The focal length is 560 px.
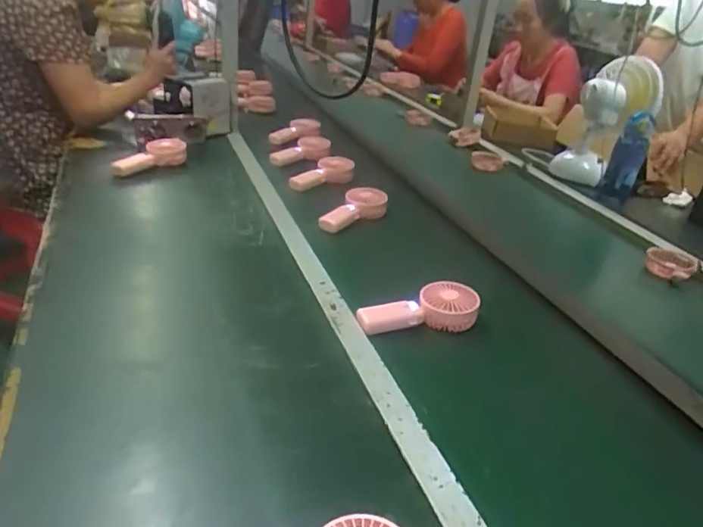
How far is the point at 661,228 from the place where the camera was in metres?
1.464

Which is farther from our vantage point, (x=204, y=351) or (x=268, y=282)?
(x=268, y=282)

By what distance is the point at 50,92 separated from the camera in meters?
1.468

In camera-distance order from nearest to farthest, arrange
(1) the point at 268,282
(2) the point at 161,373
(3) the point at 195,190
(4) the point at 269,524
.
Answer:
(4) the point at 269,524, (2) the point at 161,373, (1) the point at 268,282, (3) the point at 195,190

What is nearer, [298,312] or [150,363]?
[150,363]

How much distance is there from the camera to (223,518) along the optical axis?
0.569 m

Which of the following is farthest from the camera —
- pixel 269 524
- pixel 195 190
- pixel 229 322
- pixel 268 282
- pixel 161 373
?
pixel 195 190

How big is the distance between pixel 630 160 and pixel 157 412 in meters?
1.199

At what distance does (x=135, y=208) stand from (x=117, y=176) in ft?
0.509

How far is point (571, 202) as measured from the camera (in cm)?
135.4

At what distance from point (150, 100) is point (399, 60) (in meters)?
1.462

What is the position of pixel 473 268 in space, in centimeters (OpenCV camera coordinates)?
(22.1, 0.9, 101.8)

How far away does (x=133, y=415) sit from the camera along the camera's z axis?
62.5 centimetres

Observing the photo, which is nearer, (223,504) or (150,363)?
(223,504)

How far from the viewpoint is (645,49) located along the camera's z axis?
172.8 centimetres

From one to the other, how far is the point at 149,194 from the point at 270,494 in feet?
2.457

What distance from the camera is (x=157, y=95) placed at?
1.516 m

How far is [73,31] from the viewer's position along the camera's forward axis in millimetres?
1335

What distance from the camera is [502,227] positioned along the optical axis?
1.419m

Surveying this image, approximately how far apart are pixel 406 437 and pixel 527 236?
3.002 ft

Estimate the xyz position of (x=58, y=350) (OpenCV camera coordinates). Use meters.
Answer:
(-0.354, 0.105, 0.682)

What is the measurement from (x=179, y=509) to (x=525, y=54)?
204.1 centimetres

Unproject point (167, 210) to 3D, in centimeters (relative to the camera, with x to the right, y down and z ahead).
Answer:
(-35.8, -10.2, 109.9)
